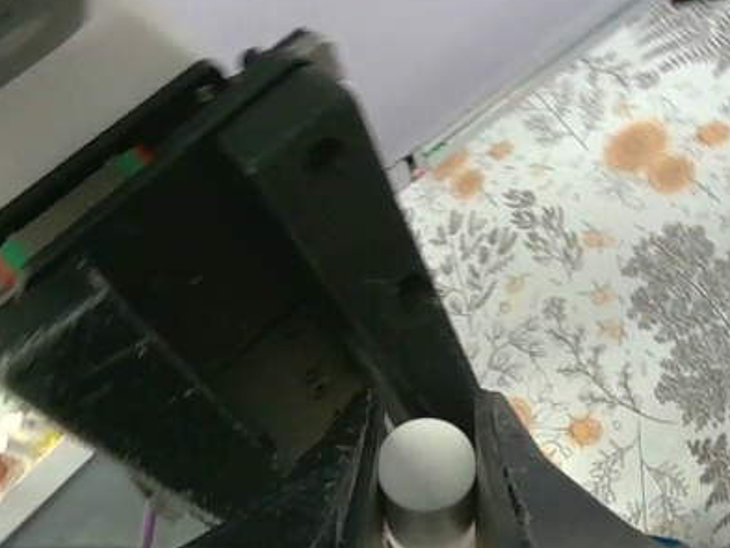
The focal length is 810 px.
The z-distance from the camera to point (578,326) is 51.7 centimetres.
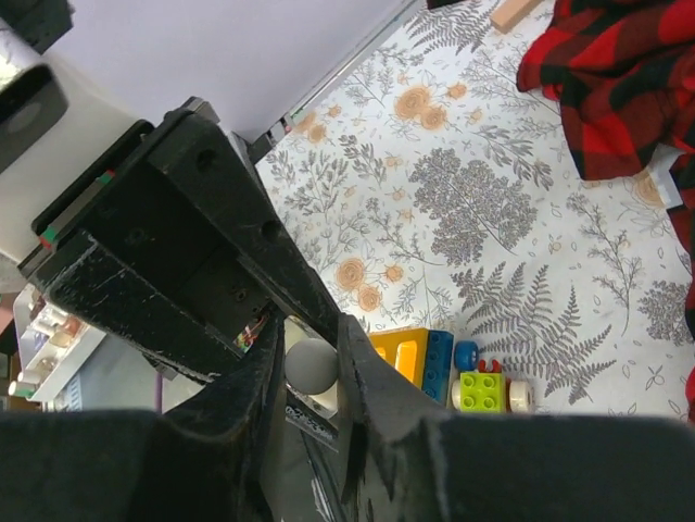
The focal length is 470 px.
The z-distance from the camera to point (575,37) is 43.8 centimetres.
